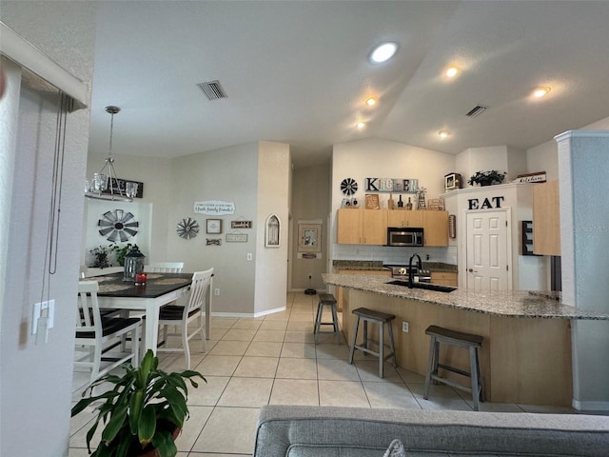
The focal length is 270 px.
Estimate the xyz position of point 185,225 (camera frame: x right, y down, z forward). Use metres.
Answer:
(-2.25, -0.06, 5.11)

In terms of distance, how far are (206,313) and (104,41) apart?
3.06 meters

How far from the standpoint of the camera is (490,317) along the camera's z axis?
7.63ft

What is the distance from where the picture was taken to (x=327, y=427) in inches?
34.4

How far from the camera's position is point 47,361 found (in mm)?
1164

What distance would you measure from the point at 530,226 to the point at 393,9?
4084mm

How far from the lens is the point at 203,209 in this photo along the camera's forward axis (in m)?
5.07

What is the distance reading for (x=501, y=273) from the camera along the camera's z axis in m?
4.68

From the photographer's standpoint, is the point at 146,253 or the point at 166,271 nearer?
the point at 166,271

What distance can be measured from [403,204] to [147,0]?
5223 millimetres

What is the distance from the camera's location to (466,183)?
18.1 feet

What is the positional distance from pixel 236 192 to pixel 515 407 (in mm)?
4610

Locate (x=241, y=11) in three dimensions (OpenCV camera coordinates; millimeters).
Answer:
(-516, -1764, 2207)

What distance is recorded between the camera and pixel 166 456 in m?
1.11

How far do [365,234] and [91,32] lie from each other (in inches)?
193

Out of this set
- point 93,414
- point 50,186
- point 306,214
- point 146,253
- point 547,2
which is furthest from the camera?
point 306,214

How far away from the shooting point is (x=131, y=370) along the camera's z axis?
1.30 metres

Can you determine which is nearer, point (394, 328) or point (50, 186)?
point (50, 186)

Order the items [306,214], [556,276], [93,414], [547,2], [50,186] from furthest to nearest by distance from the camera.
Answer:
[306,214] → [556,276] → [547,2] → [93,414] → [50,186]

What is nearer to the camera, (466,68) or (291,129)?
(466,68)

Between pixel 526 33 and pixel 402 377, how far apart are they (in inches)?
149

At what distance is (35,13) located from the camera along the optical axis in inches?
42.5

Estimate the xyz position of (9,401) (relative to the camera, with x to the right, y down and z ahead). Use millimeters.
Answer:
(-1114, 653, 1024)
